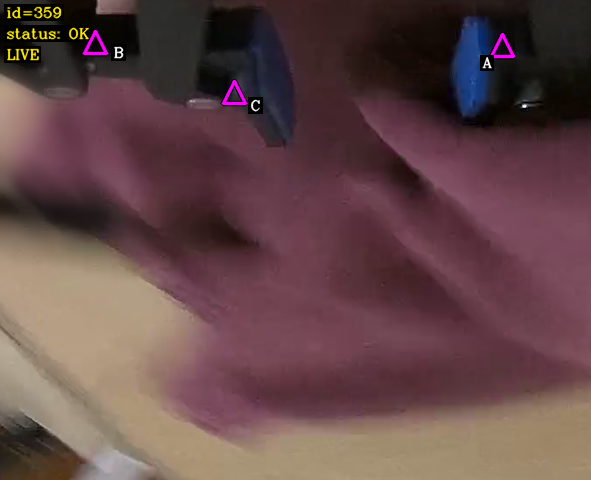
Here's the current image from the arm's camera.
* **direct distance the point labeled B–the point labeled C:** 2.7cm
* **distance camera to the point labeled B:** 9.4cm
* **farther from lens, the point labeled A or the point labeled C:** the point labeled C
